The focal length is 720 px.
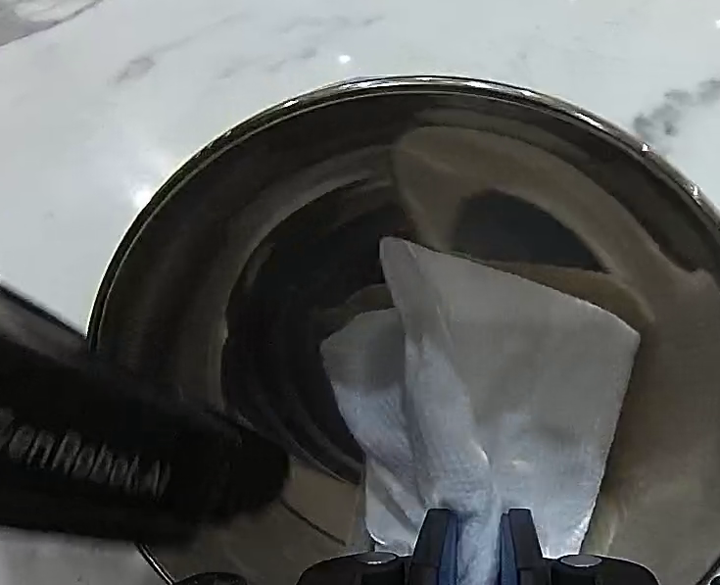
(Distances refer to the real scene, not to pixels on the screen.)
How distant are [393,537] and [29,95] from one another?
0.911 feet

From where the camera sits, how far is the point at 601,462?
0.437ft

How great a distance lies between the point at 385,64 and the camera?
1.042ft

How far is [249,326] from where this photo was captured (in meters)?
0.145

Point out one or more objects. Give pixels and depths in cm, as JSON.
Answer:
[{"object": "crumpled white paper towel", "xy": [498, 371], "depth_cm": 13.6}]

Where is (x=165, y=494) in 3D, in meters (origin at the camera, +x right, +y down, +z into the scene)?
(-0.025, 0.025, 0.088)

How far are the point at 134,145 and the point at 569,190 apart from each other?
213mm

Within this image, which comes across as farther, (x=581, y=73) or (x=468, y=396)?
(x=581, y=73)

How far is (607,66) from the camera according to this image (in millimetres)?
319

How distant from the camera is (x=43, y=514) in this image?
0.219ft

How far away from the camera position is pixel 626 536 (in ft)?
0.429

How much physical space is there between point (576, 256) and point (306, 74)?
213 millimetres

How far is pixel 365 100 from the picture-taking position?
4.69 inches

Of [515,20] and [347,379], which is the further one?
[515,20]

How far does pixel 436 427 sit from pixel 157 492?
0.065 metres

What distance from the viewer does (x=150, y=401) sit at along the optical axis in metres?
0.082

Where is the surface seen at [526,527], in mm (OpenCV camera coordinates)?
(27, 40, 117)

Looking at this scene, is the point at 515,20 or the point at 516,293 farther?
the point at 515,20
